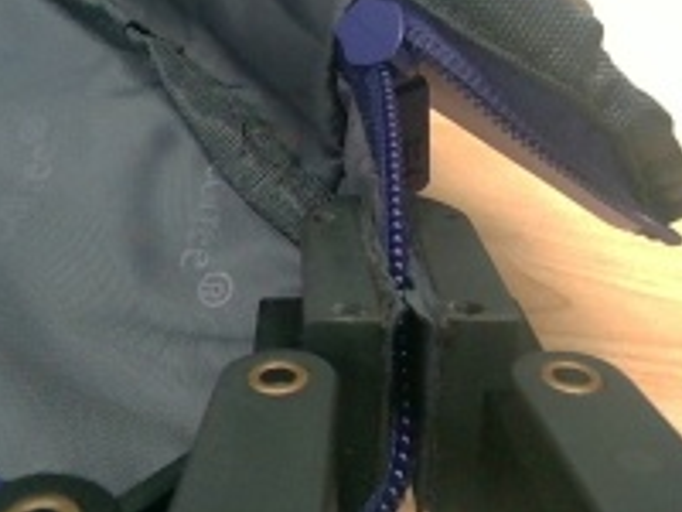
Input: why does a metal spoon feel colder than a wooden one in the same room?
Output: metal conducts heat away from your hand faster than wood does, so it feels colder even at the same temperature.
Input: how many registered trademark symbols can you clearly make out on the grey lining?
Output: there's one clear circled r on the lining.
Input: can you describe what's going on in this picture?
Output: a dark gripper reaches in from the bottom with its two jaws closed around the edge of an open fabric bag or pouch. the bag has a grey lining with faint printing and a blue zipper, and it's resting on a light wood-grain surface.
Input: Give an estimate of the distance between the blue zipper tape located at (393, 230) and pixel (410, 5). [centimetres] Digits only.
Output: 3.0
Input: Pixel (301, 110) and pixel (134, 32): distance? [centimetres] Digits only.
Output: 5.6
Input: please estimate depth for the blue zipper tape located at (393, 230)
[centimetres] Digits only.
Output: 9.4
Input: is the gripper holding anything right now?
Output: yes, it's pinching a blue zipper edge of the fabric bag between its jaws.
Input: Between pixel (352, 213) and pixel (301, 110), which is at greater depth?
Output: pixel (301, 110)
